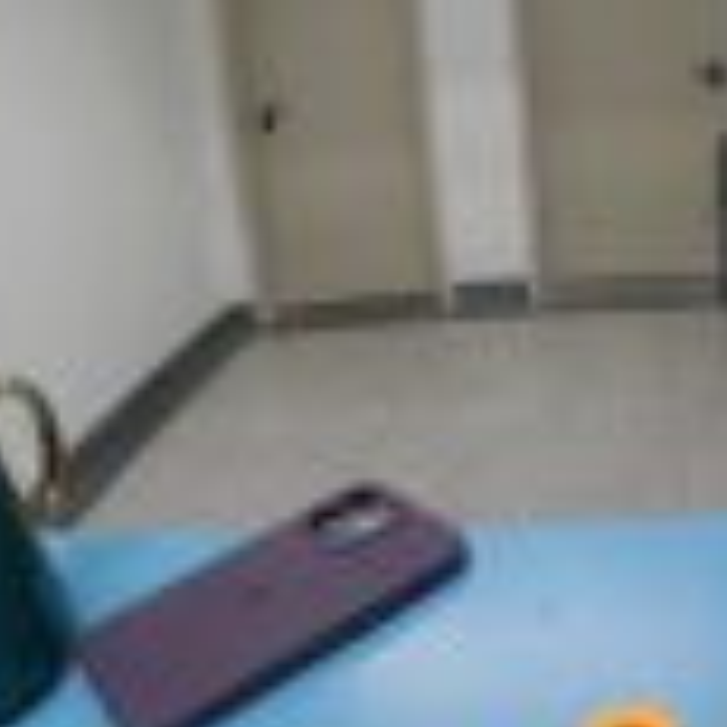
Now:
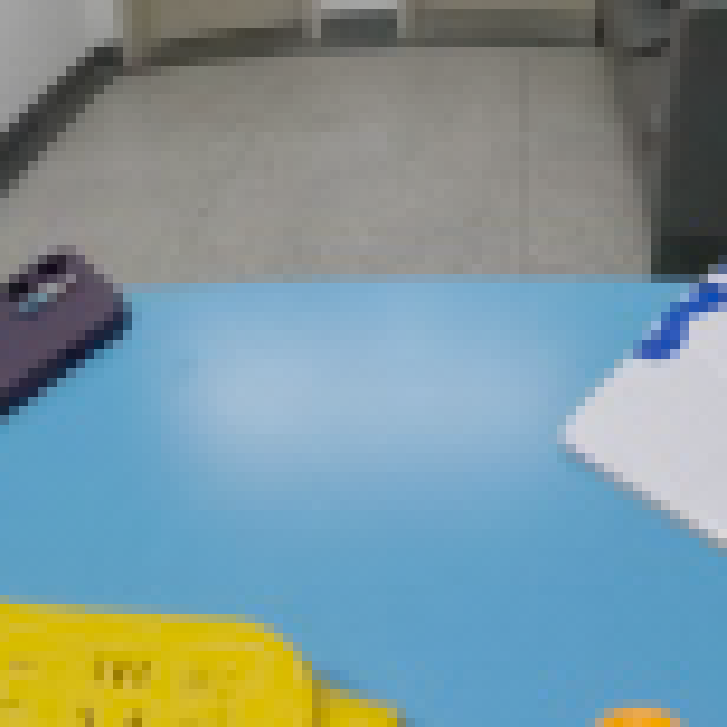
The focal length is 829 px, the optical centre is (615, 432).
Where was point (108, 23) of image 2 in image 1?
[240, 283]
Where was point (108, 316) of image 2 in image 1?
[448, 553]
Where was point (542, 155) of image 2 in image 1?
[691, 414]
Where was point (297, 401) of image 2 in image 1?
[689, 634]
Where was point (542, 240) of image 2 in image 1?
[704, 498]
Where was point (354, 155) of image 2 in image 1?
[505, 422]
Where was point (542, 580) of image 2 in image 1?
out of view
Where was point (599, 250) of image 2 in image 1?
out of view
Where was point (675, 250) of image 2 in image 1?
out of view
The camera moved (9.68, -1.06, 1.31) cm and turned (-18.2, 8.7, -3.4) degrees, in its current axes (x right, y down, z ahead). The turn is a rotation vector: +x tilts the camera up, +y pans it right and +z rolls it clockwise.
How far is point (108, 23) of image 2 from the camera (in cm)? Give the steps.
Match in image 1: (240, 283)
Lens distortion: too large to triangulate
Depth by eye ≈ 272.0 cm
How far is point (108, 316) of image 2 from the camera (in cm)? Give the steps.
Match in image 1: (448, 553)
Lens distortion: too large to triangulate
Depth by eye ≈ 29.7 cm
